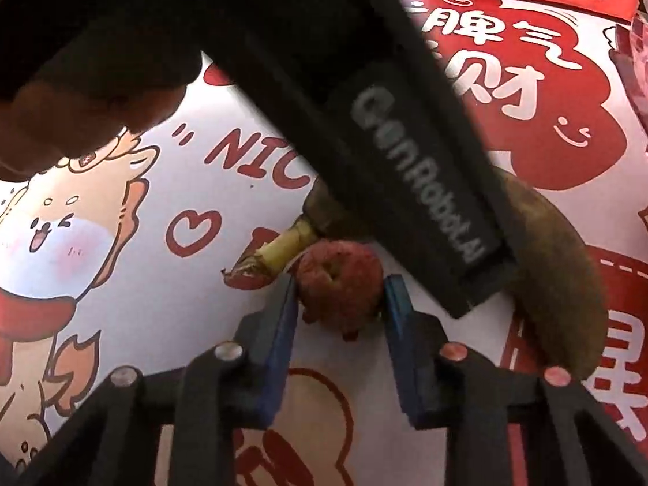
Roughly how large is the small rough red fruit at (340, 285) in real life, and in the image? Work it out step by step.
Actual size ≈ 2.9 cm
Edge pixels: (296, 268), (380, 300)
Size in pixels = √((380 − 296)² + (300 − 268)²) = 90 px
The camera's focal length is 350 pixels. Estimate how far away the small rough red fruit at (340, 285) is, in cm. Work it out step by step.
Distance from the camera = focal length × actual size ÷ size in pixels = 350 × 2.9 ÷ 90 = 11.3 cm
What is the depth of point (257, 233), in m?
0.158
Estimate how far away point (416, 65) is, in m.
0.037
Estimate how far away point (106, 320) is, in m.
0.133
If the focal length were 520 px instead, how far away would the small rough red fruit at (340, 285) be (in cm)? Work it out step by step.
Distance from the camera = focal length × actual size ÷ size in pixels = 520 × 2.9 ÷ 90 = 16.8 cm
